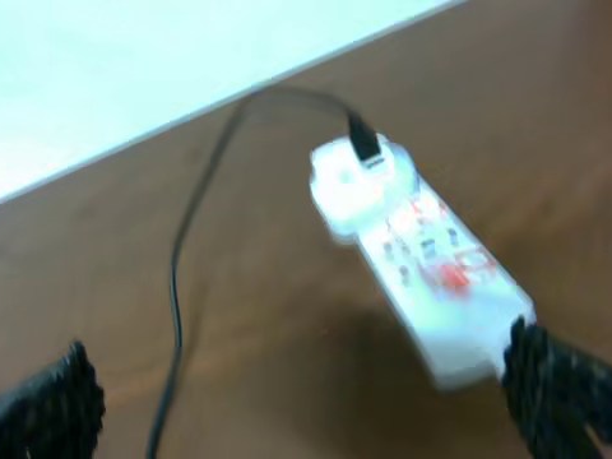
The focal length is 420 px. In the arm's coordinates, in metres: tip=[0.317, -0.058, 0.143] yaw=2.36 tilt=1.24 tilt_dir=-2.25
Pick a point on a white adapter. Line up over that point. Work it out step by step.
White adapter: pixel (458, 298)
Where the gripper would land: below the picture
Gap right in the picture ≈ 0.063 m
Gap up in the picture ≈ 0.095 m
Picture right, in the arm's axes = (cos(yaw), sin(yaw)) = (cos(2.36), sin(2.36)) = (-0.710, 0.704)
Picture up, in the arm's axes = (-sin(yaw), cos(yaw)) = (-0.704, -0.710)
Move = gap right · picture right + gap up · picture up = 0.063 · (-0.710, 0.704) + 0.095 · (-0.704, -0.710) = (-0.112, -0.023) m
Goal = tip + move = (0.317, -0.058) + (-0.112, -0.023) = (0.205, -0.081) m
Length of the move = √((-0.112)² + (-0.023)²) = 0.114 m
Lined up to begin with (within 0.02 m)? 0.114 ≥ 0.02, so no
